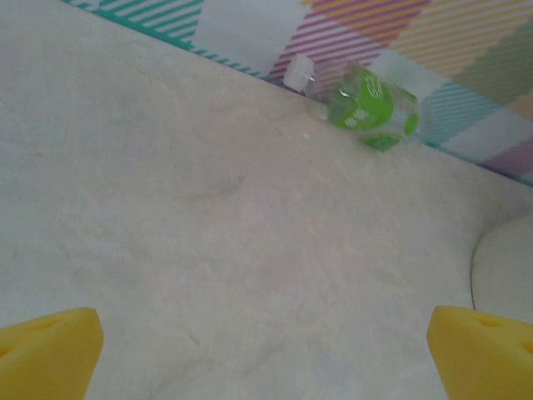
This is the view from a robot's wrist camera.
To correct an aim that landed on the bottle at (386,114) when the white cap at (298,74) was the target, which way in the image should it move, right or left? Left
In the camera's view, which way would the white cap at (298,74) need to slide to line up with the bottle at (386,114): right or left? Right
